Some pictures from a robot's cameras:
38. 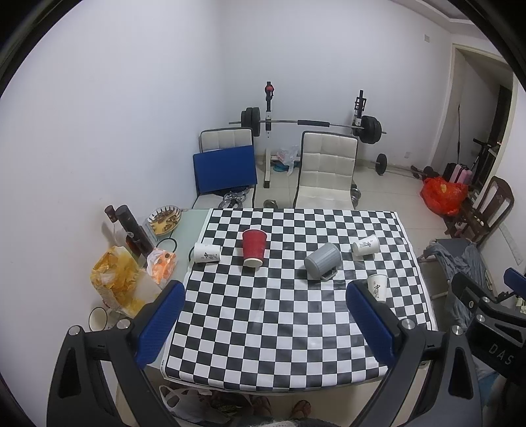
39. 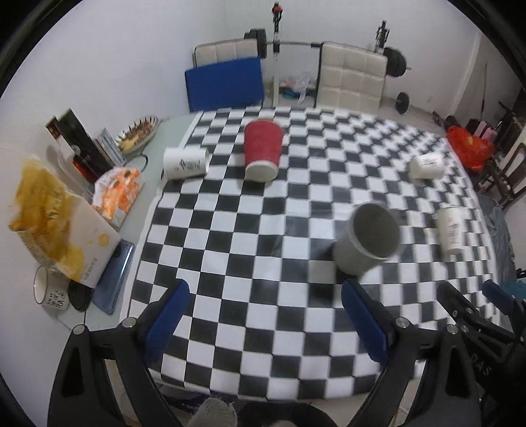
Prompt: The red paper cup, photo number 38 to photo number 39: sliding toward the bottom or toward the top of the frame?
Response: toward the top

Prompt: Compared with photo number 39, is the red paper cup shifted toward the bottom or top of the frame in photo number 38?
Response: bottom

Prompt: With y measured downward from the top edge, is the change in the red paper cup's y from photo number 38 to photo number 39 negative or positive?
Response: negative

